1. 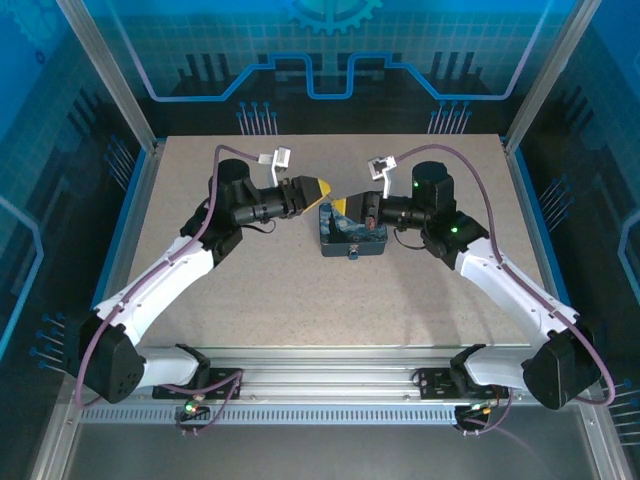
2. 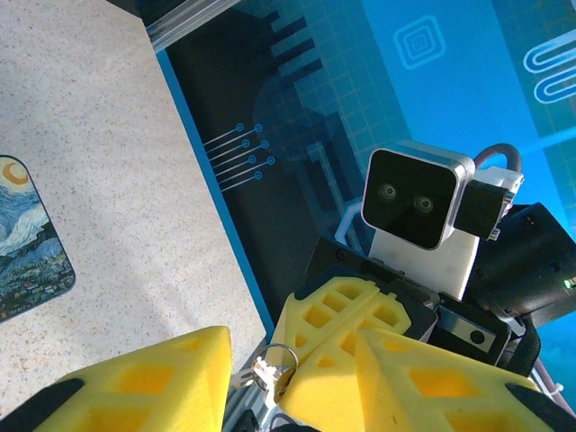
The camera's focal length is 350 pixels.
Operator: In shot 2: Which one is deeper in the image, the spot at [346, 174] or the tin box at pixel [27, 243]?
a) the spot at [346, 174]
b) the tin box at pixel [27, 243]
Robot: a
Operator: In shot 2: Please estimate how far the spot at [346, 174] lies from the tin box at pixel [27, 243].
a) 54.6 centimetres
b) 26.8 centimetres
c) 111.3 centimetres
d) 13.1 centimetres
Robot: a
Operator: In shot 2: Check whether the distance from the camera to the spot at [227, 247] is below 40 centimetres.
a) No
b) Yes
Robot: a
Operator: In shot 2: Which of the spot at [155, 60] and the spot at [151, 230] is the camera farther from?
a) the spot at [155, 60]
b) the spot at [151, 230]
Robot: a
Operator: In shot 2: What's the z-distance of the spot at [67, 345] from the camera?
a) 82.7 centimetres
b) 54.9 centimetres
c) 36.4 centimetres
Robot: c
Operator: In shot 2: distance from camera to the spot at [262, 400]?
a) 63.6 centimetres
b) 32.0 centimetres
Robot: a
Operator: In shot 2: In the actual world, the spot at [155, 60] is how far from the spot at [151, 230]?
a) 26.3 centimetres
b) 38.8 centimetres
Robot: b
